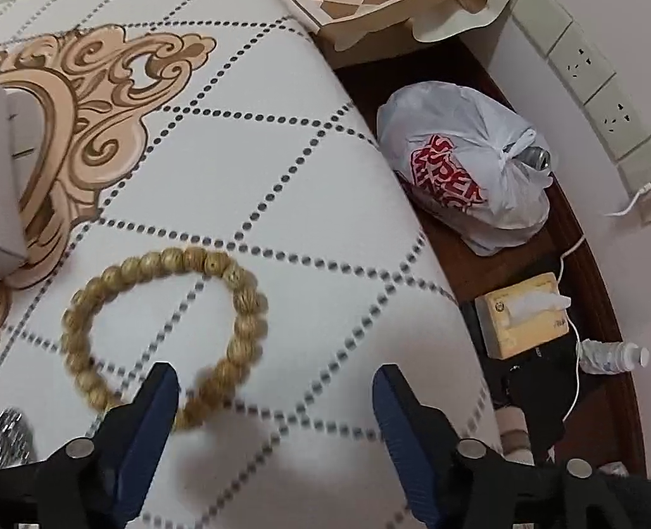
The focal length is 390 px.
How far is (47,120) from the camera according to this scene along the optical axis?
15.6 cm

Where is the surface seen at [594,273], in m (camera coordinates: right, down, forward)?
(0.452, 0.012, 0.538)

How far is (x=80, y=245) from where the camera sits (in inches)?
5.60

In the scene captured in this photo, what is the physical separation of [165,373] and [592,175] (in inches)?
24.03

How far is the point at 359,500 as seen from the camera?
0.126 meters

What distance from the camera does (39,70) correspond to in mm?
163

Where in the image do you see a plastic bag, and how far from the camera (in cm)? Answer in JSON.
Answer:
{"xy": [467, 169], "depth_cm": 43.8}

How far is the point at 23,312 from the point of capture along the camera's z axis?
0.135m

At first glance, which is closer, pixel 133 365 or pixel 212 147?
pixel 133 365

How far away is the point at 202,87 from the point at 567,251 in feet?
2.058

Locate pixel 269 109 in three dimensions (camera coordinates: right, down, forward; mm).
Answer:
(-23, -67, 158)

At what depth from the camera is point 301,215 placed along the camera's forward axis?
14.8cm

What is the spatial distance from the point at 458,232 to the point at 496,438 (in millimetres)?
470

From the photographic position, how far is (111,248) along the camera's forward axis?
0.468 ft

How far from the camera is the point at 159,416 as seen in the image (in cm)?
8.9

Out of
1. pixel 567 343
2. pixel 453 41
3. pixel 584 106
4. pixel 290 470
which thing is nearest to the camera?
pixel 290 470

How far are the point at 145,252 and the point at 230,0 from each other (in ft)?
0.477

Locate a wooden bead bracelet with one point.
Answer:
(164, 329)
